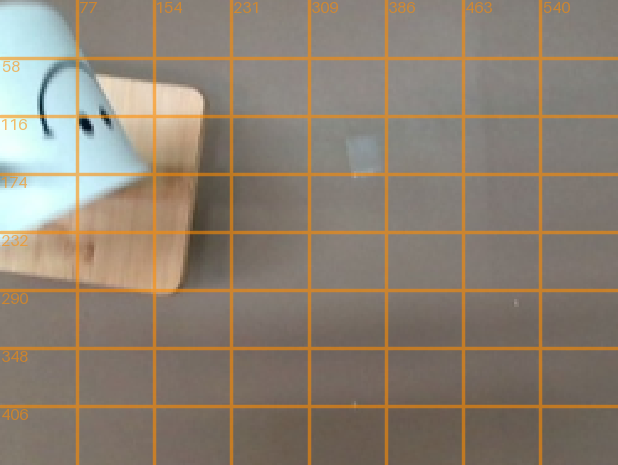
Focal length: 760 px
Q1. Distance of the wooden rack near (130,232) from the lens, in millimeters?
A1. 584

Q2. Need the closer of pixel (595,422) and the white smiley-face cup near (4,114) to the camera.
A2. white smiley-face cup near (4,114)

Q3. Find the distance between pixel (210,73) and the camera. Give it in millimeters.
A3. 582

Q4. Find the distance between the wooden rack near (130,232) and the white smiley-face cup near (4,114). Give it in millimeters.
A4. 277

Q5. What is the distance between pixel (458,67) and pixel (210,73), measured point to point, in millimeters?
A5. 187

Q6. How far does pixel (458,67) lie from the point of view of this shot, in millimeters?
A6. 563

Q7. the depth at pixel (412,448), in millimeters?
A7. 582

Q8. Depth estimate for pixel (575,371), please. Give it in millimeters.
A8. 566

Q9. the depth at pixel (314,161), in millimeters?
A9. 578

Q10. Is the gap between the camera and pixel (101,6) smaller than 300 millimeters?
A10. No

